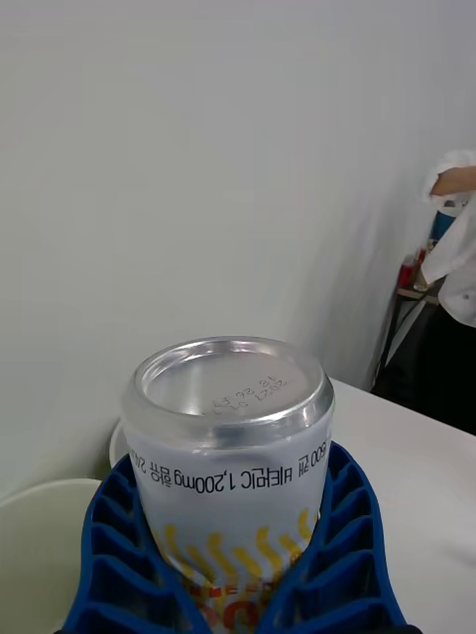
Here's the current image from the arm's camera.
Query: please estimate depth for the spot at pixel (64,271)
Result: About 0.385 m.
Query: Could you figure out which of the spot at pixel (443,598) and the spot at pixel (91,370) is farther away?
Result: The farther one is the spot at pixel (443,598).
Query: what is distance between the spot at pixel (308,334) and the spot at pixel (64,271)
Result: Estimated: 0.702 m.
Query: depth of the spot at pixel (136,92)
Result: 0.376 m.
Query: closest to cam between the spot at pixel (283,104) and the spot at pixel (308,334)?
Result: Pretty sure it's the spot at pixel (283,104).
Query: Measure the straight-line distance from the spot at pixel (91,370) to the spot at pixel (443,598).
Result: roughly 0.575 m
